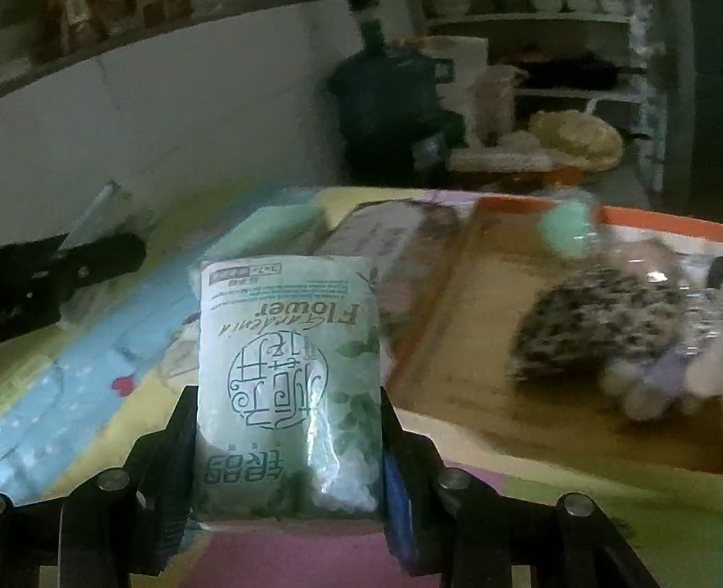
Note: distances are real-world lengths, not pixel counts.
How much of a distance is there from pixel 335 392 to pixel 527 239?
0.939 ft

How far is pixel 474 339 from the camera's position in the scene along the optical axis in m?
0.261

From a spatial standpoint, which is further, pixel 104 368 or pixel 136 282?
pixel 136 282

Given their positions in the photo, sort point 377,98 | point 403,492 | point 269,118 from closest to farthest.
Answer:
point 403,492, point 269,118, point 377,98

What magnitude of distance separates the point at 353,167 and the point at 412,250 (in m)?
0.884

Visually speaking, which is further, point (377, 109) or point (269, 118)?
point (377, 109)

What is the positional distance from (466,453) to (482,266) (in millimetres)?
172

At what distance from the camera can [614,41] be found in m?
1.497

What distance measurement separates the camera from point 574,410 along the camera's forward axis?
20.5cm

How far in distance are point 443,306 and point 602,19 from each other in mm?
1798

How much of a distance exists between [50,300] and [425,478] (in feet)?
0.435

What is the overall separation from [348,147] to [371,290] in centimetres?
101.8

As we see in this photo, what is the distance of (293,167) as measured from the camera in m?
0.877

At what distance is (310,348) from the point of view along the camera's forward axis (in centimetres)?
10.0

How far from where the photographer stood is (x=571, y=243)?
268 mm

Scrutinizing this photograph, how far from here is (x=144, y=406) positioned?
10.33 inches

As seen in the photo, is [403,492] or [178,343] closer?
[403,492]

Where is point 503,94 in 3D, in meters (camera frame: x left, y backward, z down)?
(-0.485, -1.232, -0.633)

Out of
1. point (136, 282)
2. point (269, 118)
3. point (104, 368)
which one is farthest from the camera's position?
point (269, 118)

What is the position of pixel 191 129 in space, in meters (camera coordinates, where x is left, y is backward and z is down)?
(0.263, -0.605, -0.264)

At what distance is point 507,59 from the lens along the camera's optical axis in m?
1.644

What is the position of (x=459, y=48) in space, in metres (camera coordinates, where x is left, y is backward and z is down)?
(-0.320, -1.107, -0.722)

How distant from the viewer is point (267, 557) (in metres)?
0.171
